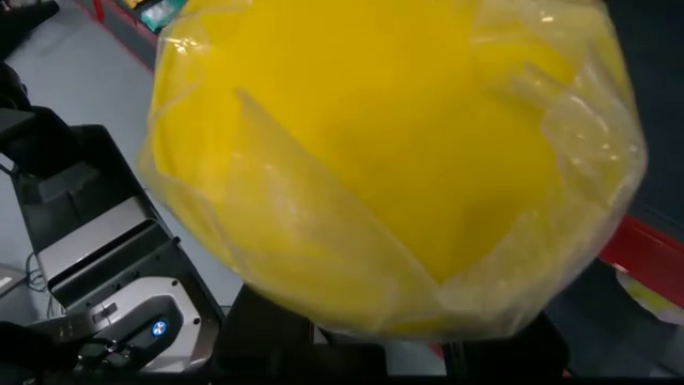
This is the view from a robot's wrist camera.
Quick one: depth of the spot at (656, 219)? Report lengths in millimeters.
228 mm
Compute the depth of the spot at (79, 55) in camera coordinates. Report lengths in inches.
79.9 in
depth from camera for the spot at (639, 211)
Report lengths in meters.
0.233 m
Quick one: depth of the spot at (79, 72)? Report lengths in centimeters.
195.1 cm
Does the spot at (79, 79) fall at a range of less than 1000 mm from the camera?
No
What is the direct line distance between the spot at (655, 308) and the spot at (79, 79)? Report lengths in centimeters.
247.3 cm
